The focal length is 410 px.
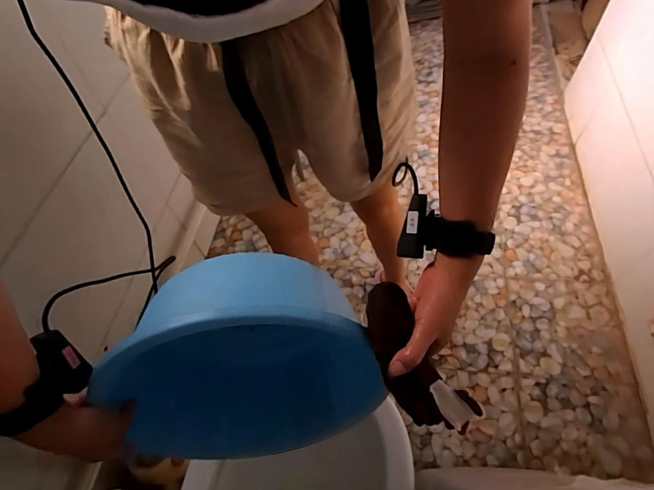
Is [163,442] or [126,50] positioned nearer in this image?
[126,50]

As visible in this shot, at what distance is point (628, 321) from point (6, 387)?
1333 mm

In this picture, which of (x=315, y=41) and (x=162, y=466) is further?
(x=162, y=466)

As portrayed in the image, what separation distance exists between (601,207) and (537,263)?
289 millimetres

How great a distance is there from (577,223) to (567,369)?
53.3cm

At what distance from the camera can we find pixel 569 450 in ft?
3.168

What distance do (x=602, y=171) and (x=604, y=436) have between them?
826 millimetres

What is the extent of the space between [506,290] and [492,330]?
0.469 feet

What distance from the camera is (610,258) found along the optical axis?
3.941 ft

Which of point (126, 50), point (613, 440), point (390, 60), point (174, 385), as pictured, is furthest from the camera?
point (613, 440)

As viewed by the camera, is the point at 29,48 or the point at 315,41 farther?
the point at 29,48

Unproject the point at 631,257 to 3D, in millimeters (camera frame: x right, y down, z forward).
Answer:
(869, 36, 1103)

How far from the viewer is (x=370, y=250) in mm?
1380

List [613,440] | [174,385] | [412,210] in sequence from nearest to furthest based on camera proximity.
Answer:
[412,210]
[174,385]
[613,440]

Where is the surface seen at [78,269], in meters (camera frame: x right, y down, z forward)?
(-0.443, 0.045, 0.755)

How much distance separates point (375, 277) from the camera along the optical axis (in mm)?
1313

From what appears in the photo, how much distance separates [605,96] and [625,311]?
73.1 centimetres

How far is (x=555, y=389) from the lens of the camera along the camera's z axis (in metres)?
1.052

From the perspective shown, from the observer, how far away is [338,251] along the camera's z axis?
1.382 metres

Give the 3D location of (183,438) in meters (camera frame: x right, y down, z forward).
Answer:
(-0.199, 0.271, 0.580)

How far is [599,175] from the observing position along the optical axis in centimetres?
131.2

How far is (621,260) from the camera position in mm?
1151

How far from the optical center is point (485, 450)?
39.15 inches
